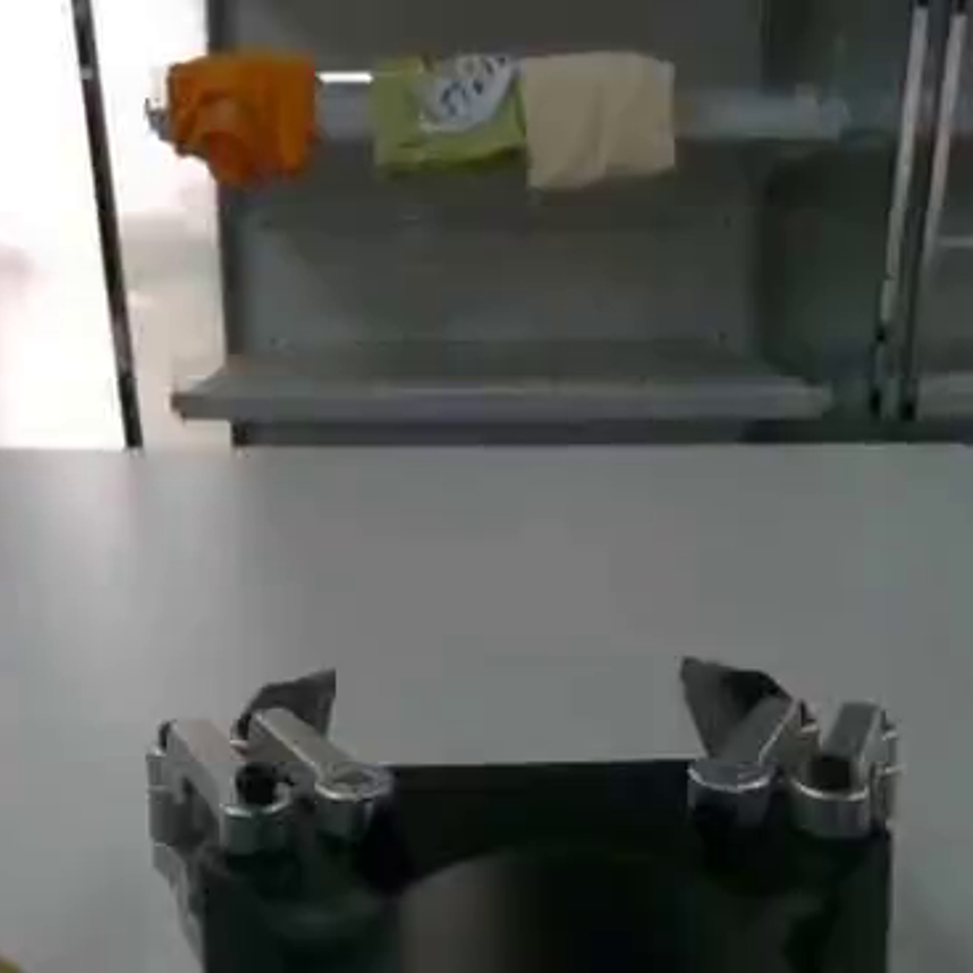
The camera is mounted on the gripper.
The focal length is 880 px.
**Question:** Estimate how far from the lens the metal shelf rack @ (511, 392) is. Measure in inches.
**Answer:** 46.8

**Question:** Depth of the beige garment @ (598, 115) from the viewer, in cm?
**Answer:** 109.0

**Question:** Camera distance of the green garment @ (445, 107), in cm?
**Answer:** 108.9

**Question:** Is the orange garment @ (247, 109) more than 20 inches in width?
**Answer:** nope

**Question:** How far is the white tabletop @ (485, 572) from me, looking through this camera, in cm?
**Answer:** 42.7

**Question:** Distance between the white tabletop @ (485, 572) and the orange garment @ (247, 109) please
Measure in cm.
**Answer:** 88.8

